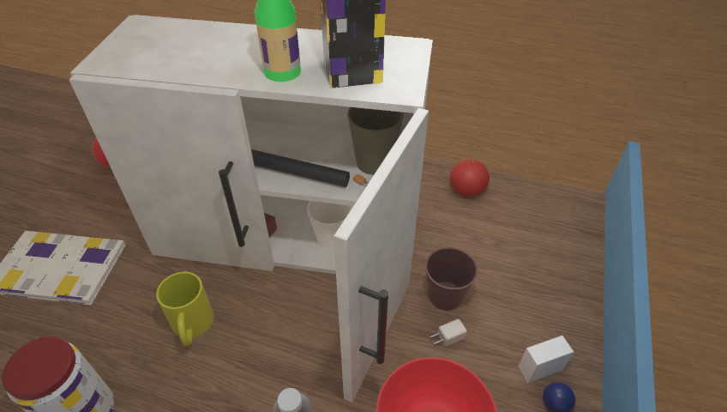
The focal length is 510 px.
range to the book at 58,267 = 0.927 m
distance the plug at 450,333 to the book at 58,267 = 0.704 m
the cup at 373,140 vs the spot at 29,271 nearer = the cup at 373,140
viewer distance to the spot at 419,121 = 0.624 m
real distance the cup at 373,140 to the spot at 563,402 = 0.464 m
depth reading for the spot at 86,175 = 1.115 m
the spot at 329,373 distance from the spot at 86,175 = 0.713 m
